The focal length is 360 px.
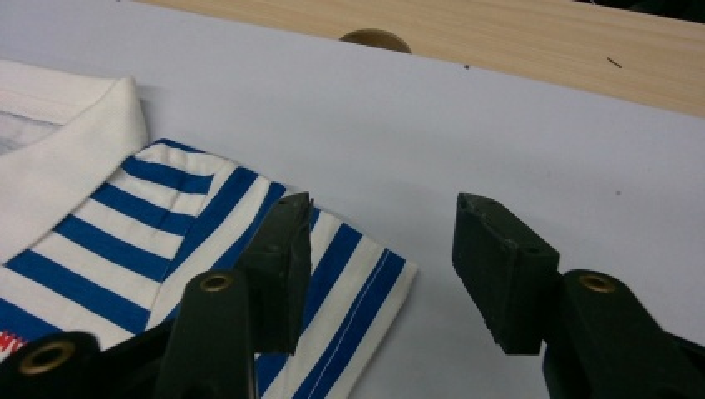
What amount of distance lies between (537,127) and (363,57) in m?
0.089

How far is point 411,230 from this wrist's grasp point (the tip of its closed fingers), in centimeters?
3.6

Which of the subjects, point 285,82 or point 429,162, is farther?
point 285,82

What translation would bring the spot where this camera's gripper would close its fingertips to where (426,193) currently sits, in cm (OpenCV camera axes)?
(2.2, -0.9, 3.8)

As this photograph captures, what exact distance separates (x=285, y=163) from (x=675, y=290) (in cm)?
15.9

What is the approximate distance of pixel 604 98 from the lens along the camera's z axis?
16.6 centimetres

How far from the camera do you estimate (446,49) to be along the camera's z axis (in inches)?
8.48

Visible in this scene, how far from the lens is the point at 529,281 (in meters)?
0.070

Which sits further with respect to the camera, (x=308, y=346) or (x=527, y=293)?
(x=308, y=346)

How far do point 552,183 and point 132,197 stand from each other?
0.176 m

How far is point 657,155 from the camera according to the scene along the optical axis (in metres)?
0.154

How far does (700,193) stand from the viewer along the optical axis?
0.483 feet

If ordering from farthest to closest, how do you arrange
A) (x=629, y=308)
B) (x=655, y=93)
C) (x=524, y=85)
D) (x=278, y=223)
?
(x=655, y=93)
(x=524, y=85)
(x=278, y=223)
(x=629, y=308)

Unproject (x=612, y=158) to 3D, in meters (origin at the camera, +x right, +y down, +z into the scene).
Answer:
(0.112, -0.017, 0.154)

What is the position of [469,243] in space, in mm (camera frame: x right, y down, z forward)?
(29, 11, 89)

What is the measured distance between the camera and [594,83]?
0.202m

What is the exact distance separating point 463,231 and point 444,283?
4.9 centimetres

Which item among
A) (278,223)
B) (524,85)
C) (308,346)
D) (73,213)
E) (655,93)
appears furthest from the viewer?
(655,93)

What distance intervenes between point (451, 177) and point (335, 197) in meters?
0.050

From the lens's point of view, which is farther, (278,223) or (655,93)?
(655,93)

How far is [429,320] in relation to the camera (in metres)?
0.130

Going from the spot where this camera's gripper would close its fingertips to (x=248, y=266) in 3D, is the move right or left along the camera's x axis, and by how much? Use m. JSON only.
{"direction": "left", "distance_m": 0.029}

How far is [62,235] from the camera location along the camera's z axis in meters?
0.146

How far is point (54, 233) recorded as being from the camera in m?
0.146

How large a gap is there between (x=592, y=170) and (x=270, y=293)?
14.7cm

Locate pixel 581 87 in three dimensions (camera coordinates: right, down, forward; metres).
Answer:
(0.129, -0.063, 0.202)

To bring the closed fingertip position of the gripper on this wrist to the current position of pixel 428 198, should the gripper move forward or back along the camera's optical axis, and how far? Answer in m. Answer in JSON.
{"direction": "forward", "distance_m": 0.037}
